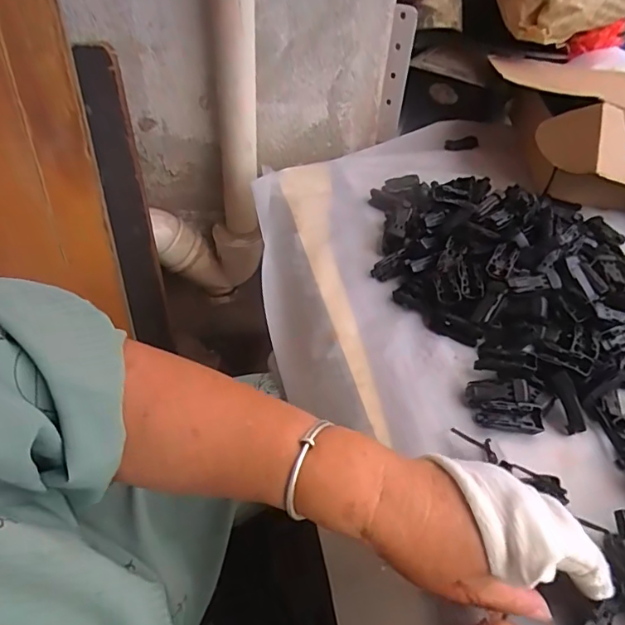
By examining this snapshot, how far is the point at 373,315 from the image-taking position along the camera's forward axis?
18.98 inches

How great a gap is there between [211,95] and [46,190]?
24.6 centimetres

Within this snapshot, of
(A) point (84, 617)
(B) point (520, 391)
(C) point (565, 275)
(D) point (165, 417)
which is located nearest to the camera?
(A) point (84, 617)

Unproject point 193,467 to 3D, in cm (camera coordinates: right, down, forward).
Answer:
(-7.0, 9.2, 29.9)

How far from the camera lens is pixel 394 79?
72.4cm

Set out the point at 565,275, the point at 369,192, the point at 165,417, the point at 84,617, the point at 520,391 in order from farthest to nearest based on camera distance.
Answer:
the point at 369,192 > the point at 565,275 > the point at 520,391 > the point at 165,417 > the point at 84,617

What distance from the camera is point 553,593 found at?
313 millimetres

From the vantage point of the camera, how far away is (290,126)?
72.8 centimetres

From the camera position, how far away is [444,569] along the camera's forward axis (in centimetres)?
26.1

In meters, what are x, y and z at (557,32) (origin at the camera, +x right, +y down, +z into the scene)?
(0.332, -0.380, 0.687)

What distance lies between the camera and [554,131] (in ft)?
1.878

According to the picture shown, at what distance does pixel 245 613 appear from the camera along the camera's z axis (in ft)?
1.560

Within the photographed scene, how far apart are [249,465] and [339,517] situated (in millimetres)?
59

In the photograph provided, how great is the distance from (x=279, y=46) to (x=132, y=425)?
20.58 inches

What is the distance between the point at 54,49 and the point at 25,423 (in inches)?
18.83

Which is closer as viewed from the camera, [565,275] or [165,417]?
[165,417]

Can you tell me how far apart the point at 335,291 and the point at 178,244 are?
13.52 inches

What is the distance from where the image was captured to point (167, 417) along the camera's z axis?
296 millimetres

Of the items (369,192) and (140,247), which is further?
(140,247)

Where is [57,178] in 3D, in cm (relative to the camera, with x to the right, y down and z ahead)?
(-31.7, -16.7, 63.1)

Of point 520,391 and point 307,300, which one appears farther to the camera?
point 307,300

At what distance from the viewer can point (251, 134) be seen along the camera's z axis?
26.23 inches

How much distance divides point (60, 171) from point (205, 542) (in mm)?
468
